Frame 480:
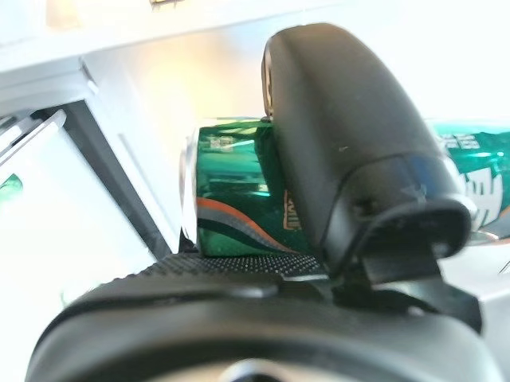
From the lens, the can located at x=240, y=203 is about 8.0 centimeters away.
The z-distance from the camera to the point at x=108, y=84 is 27.3 centimeters.
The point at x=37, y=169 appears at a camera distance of 35.9 centimeters.
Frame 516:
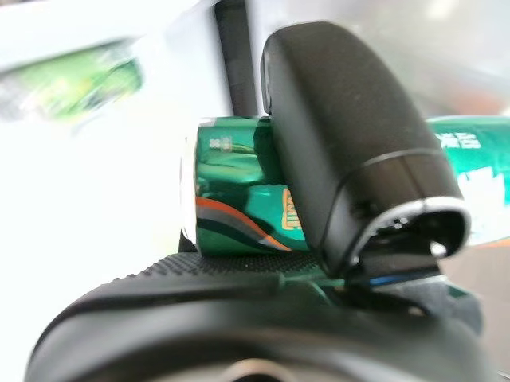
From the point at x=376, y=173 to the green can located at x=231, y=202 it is 4.4 centimeters.
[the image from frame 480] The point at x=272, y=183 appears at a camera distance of 7.9 centimeters.
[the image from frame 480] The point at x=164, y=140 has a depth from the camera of 32.4 centimeters.
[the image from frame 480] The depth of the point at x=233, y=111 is 31.3 centimeters.
